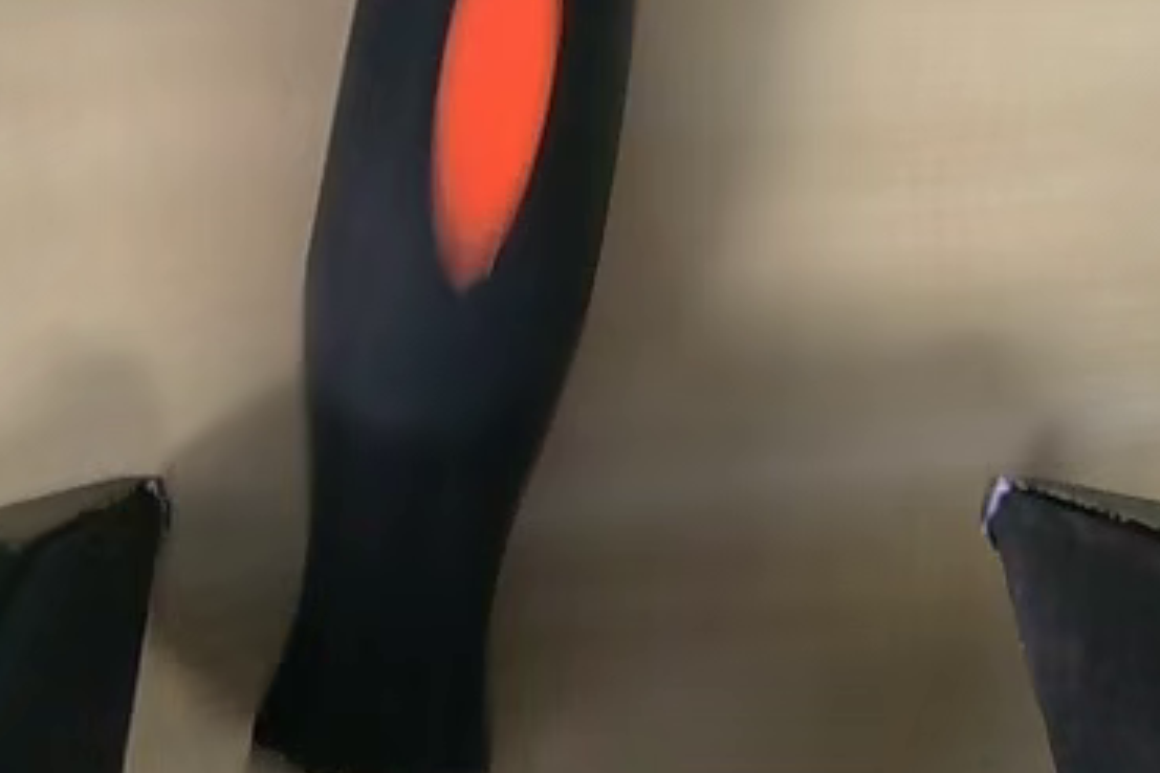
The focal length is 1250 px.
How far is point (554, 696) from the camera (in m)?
0.106
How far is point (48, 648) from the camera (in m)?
0.078
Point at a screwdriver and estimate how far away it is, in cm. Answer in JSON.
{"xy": [485, 67], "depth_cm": 9.6}
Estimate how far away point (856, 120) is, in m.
0.118
